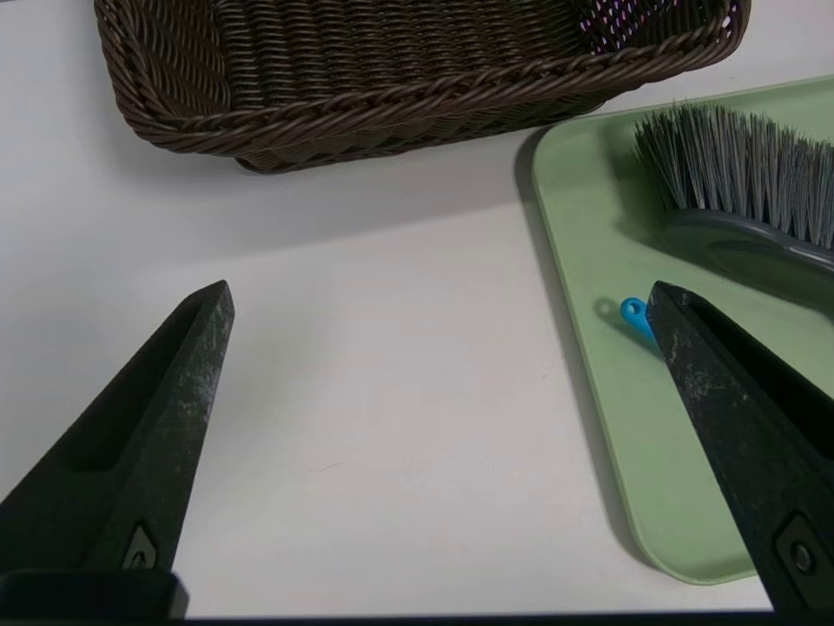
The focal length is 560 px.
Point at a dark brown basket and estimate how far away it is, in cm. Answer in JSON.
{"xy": [281, 83], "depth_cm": 35.1}
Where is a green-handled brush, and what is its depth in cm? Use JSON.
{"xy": [784, 205], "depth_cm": 29.5}
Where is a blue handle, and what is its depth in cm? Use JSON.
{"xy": [632, 307], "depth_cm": 31.1}
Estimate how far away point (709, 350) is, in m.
0.100
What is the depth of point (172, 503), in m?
0.087
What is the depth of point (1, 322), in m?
0.322
